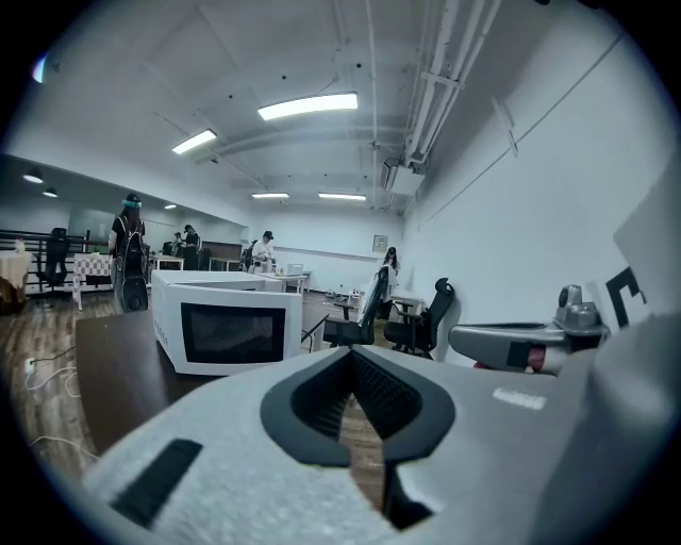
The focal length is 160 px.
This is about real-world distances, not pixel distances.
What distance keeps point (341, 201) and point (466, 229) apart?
4.264m

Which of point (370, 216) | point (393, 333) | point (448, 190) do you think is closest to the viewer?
point (393, 333)

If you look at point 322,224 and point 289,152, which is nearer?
point 289,152

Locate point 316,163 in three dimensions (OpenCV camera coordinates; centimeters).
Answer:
(-68.1, -261.3, 346.1)

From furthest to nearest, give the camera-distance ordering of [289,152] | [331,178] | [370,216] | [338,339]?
[370,216], [331,178], [289,152], [338,339]

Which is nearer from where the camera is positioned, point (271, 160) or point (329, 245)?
point (271, 160)

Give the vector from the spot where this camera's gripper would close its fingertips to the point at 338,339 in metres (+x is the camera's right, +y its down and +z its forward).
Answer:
(-0.059, 0.559, 1.261)

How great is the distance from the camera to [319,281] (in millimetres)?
5497

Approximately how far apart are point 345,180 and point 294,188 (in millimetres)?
1700

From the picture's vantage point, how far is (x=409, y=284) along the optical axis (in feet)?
11.804

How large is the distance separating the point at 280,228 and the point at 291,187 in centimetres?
162.4

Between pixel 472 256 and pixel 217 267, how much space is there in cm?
772.8

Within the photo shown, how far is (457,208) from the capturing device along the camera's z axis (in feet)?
5.644

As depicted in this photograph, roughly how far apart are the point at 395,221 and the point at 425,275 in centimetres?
302.1

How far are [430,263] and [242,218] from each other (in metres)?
6.243

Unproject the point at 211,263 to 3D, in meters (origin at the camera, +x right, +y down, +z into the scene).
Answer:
(-5.548, -0.298, 5.572)

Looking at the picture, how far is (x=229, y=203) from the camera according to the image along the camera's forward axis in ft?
14.884

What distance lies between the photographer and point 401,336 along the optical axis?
5.120 feet

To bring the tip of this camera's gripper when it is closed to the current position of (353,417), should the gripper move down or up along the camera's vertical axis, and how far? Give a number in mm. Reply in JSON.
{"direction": "down", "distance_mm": 1061}

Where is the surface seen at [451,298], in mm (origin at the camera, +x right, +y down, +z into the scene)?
(1074, 282, 1430)

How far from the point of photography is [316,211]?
17.791ft

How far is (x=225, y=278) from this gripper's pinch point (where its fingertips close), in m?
0.581

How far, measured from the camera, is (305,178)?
422.2cm

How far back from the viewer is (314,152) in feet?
10.039

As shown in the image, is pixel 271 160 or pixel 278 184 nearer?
pixel 271 160

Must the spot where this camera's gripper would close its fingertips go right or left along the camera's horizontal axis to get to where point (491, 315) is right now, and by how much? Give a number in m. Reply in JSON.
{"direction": "right", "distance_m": 1.177}

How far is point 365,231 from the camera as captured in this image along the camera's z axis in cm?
526.2
